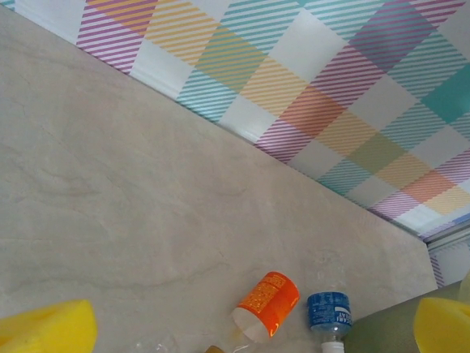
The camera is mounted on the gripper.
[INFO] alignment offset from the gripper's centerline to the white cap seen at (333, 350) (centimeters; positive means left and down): [-11, 32]
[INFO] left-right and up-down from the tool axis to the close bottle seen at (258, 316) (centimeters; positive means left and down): [-1, 23]
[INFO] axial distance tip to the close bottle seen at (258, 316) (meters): 0.22
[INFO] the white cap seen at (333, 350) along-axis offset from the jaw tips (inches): 9
